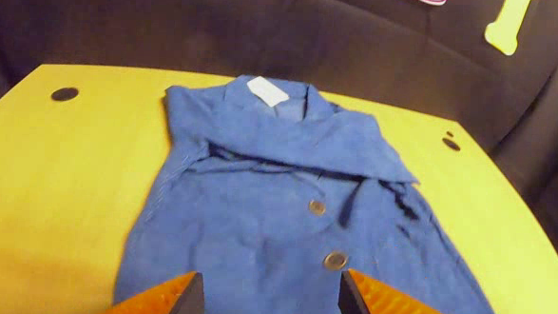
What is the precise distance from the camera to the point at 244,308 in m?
0.249

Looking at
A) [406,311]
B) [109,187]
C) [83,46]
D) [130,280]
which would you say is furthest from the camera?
[83,46]

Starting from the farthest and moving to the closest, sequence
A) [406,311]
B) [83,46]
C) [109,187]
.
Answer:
[83,46] > [109,187] > [406,311]

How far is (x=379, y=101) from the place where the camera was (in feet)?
2.306

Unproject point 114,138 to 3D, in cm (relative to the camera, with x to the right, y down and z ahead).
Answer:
(-25.5, -3.5, 42.2)

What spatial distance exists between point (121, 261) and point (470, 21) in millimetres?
788

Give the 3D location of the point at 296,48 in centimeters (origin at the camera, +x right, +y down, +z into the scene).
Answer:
(3.6, -25.2, 58.3)

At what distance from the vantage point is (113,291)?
23.8cm

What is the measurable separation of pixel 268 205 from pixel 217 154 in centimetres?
11.1

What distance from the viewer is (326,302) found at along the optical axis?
0.262 m

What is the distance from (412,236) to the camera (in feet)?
1.182

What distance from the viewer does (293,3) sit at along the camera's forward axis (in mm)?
515

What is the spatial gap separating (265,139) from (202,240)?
0.668ft

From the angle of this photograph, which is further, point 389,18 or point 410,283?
point 389,18

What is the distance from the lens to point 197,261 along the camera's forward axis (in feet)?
0.928

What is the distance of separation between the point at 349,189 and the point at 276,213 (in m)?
0.122

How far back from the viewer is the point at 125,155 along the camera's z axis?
15.77 inches

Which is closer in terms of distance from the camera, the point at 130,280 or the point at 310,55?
the point at 130,280

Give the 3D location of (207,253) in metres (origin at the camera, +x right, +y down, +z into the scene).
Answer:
(-0.074, 0.113, 0.293)

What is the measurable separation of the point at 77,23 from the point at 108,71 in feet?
0.516

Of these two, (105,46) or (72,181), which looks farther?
(105,46)

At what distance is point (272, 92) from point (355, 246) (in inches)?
15.80

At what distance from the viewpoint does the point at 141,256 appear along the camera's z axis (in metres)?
0.273
